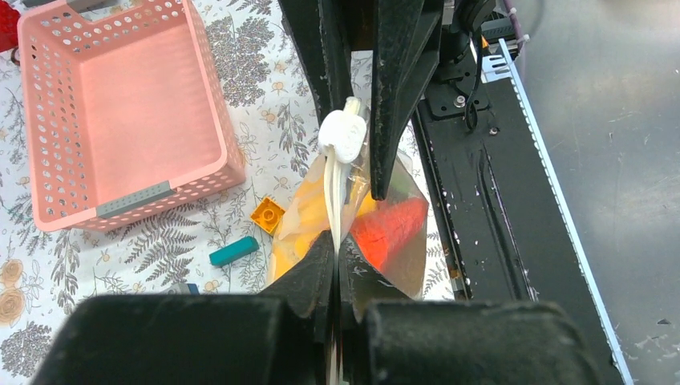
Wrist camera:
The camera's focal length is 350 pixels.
What's the distance from my viewpoint to the surface at <560, 257>?
a) 13.2 centimeters
b) 21.9 centimeters
c) 60.8 centimeters
d) 36.5 centimeters
d
Along the viewing direction, how far away is the zipper at <331, 200>?
a) 12.2 centimeters
b) 20.8 centimeters
a
distance the yellow brick at <267, 215> and the surface at <55, 34>
a) 38.0 centimeters
b) 68.7 centimeters
a
Now find how far the teal brick at <233, 251> is from the zipper at <331, 200>.
a) 29.0 centimeters
b) 67.3 centimeters
c) 44.2 centimeters
a
I'd like the distance from the camera to the surface at <196, 42>.
a) 24.9 centimeters
b) 38.9 centimeters
b
I'd like the distance from the camera to the yellow brick at <267, 215>.
a) 61.1 centimeters
b) 39.9 centimeters
b
